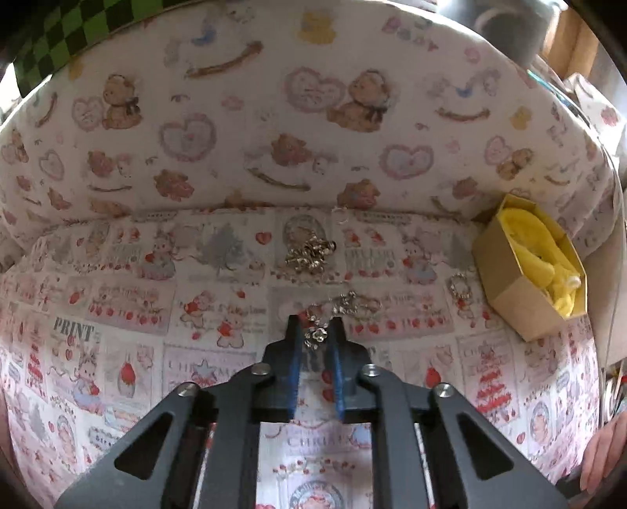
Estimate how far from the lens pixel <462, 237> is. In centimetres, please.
16.9 cm.
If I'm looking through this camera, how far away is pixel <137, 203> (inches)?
Somewhere near 5.7 in.
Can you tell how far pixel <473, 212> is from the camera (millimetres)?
172 mm, roughly.
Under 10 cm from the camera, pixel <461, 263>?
no
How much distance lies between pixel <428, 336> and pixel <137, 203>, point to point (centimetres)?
The distance is about 22.2 cm.
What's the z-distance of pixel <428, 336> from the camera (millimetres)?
Somewhere near 126 mm.
